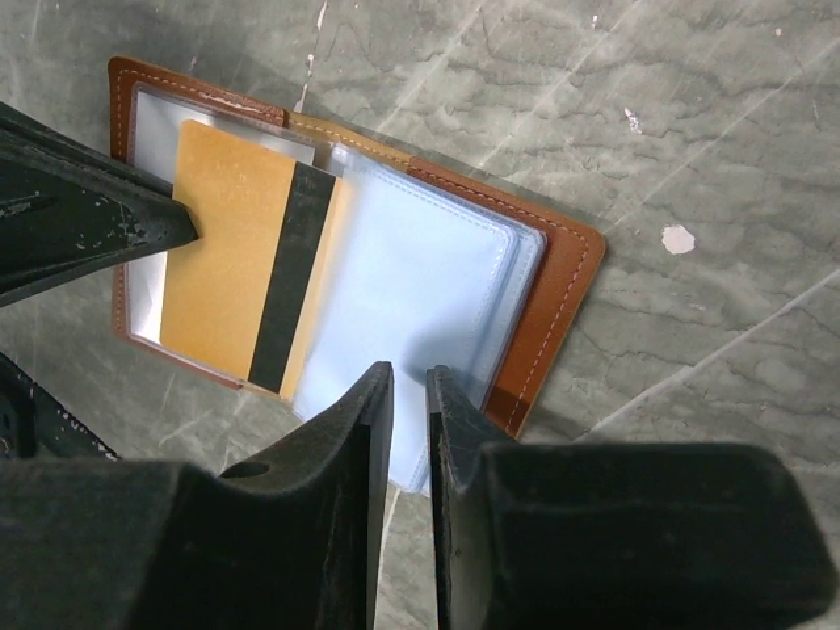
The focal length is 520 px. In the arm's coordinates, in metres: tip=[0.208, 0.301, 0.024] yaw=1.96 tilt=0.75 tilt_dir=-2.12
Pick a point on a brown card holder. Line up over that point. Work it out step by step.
Brown card holder: pixel (575, 246)
Going straight down, the gripper lands at: (426, 364)
Offset right in the image ≈ 0.038 m
Offset up in the image ≈ 0.037 m
Image right, in the arm's axes = (cos(yaw), sin(yaw)) = (cos(1.96), sin(1.96)) = (-0.379, 0.925)
Image up, in the arm's axes = (-sin(yaw), cos(yaw)) = (-0.925, -0.379)
Move = offset right × image right + offset up × image up = 0.038 × (-0.379, 0.925) + 0.037 × (-0.925, -0.379) = (-0.049, 0.021) m
New position = tip + move = (0.208, 0.301) + (-0.049, 0.021) = (0.159, 0.322) m
Length of the move = √((-0.049)² + 0.021²) = 0.053 m
Lined up before moving (within 0.02 m)? 0.053 ≥ 0.02, so no
